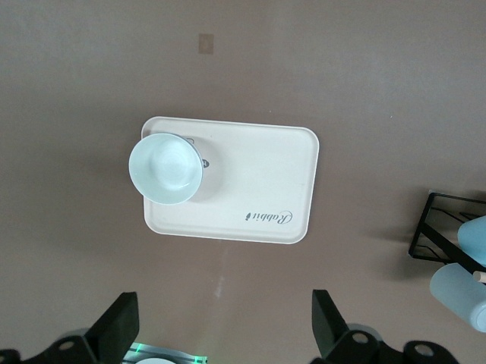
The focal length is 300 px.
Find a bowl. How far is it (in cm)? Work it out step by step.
Position in the image: (166, 169)
Endpoints: (128, 169), (202, 169)
Size in pixels = 202 - 128 = 74 px
Actual size ≈ 11.9 cm
Depth = focal length × actual size / size in pixels = 300 × 11.9 / 74 = 48.2 cm
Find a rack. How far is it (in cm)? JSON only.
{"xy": [427, 227], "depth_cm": 52.6}
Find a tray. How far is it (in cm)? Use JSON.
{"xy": [257, 182], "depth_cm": 53.4}
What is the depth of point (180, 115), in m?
0.504
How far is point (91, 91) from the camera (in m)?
0.498
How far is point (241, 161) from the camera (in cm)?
52.3
